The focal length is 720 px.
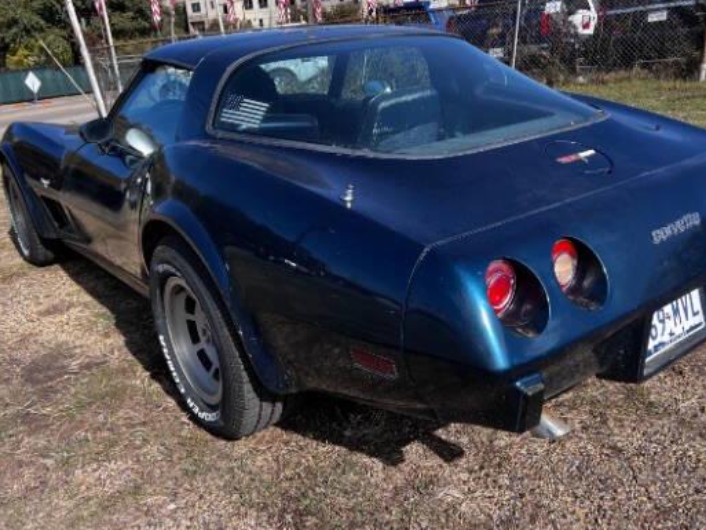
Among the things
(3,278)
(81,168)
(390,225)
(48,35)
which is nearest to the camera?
(390,225)

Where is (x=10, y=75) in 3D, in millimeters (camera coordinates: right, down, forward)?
(-16105, -8937, 34211)

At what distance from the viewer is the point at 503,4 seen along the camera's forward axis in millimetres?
12106

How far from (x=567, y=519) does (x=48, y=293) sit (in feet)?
11.2

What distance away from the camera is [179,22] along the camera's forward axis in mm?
70038

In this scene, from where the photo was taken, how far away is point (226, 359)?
2392 millimetres

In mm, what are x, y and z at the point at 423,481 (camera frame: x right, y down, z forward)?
(225, 692, 2311)

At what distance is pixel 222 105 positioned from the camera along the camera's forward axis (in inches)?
104

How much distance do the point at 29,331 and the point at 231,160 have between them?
6.91 feet

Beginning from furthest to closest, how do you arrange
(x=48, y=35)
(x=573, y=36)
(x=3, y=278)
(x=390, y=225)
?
(x=48, y=35), (x=573, y=36), (x=3, y=278), (x=390, y=225)

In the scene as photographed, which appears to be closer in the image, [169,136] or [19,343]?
[169,136]

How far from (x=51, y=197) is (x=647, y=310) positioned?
3220 mm

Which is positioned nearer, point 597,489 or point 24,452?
point 597,489

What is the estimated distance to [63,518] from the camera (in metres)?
2.33

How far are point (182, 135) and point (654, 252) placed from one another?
1719mm

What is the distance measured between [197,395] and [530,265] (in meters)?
1.52

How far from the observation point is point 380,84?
2618 mm

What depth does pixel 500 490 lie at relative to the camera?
2229 mm

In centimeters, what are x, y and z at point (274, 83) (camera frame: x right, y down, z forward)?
(-29, -68, 269)

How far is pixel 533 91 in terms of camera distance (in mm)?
2856

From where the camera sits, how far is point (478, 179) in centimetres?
204

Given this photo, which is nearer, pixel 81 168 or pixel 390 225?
pixel 390 225

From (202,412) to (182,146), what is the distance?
38.6 inches
